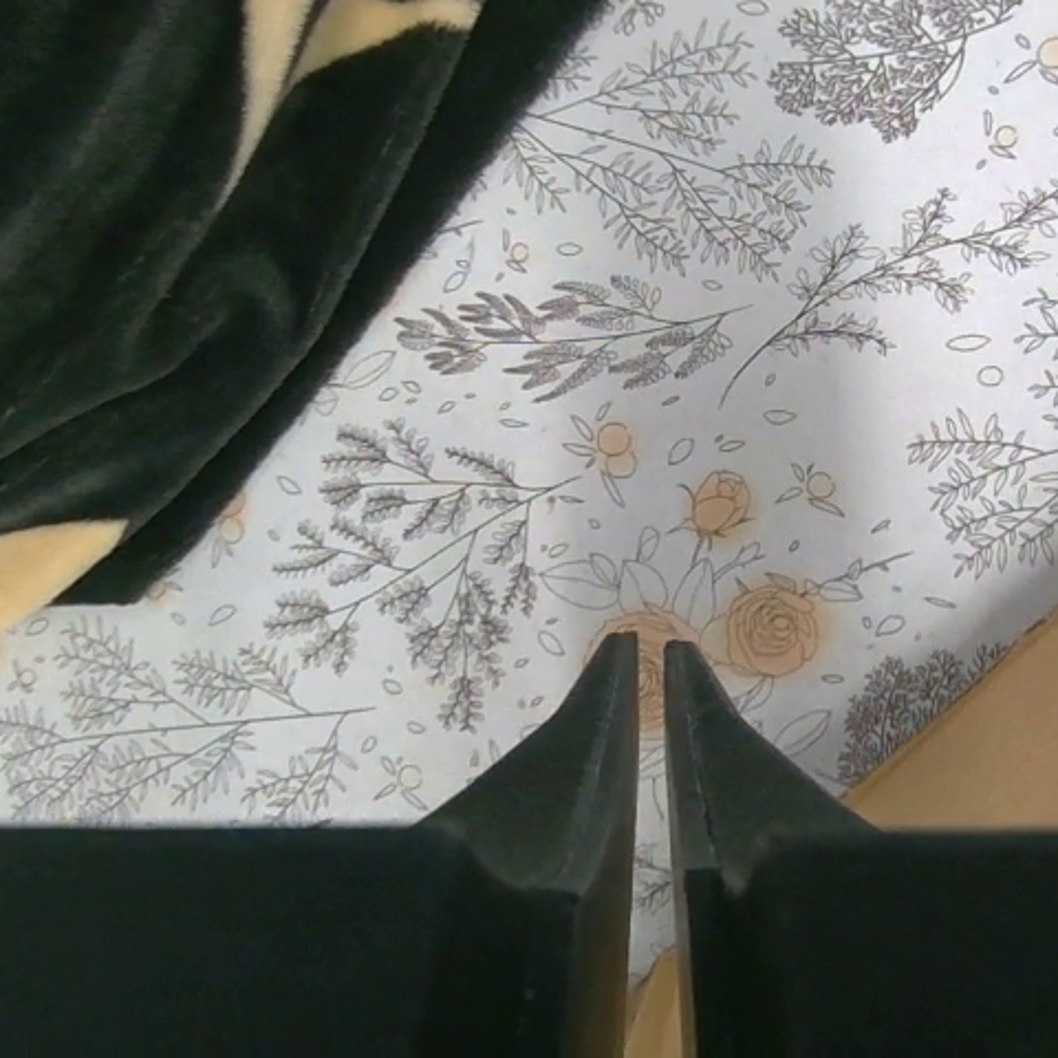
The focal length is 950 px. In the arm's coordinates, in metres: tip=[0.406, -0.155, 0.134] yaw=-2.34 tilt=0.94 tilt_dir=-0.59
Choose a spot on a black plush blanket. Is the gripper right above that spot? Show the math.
Black plush blanket: pixel (91, 203)
Where the gripper would land: (767, 622)
Gap right in the image ≈ -0.168 m
Gap up in the image ≈ 0.110 m
Image right, in the arm's axes = (cos(yaw), sin(yaw)) = (cos(-2.34), sin(-2.34)) = (-0.696, -0.718)
Image up, in the arm's axes = (-sin(yaw), cos(yaw)) = (0.718, -0.696)
Move = gap right * image right + gap up * image up = -0.168 * (-0.696, -0.718) + 0.110 * (0.718, -0.696) = (0.196, 0.044) m
Goal = tip + move = (0.406, -0.155) + (0.196, 0.044) = (0.602, -0.111) m
Length of the move = sqrt(0.196^2 + 0.044^2) = 0.201 m
Lined up (within 0.02 m)? 0.201 >= 0.02, so no
